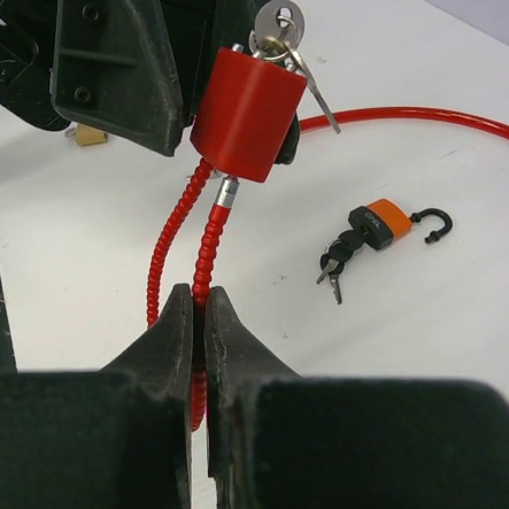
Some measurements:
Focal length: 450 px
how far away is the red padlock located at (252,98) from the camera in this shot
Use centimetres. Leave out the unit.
12
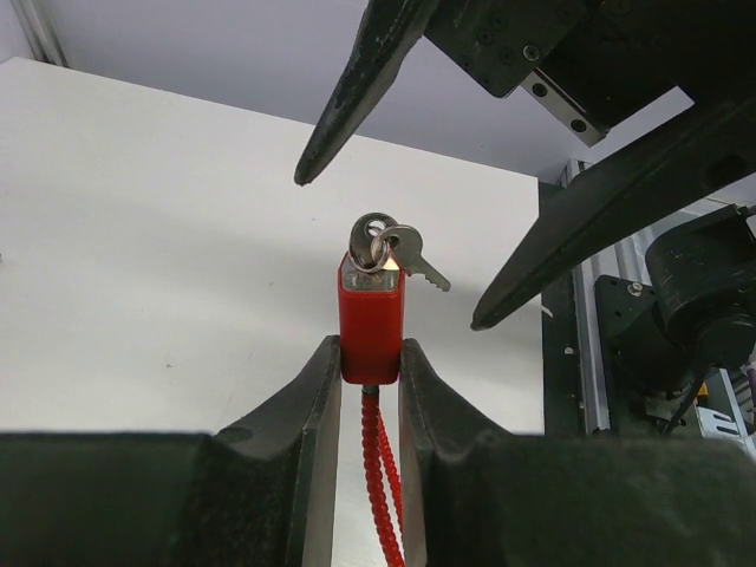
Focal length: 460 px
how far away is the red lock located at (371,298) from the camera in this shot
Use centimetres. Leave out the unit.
12
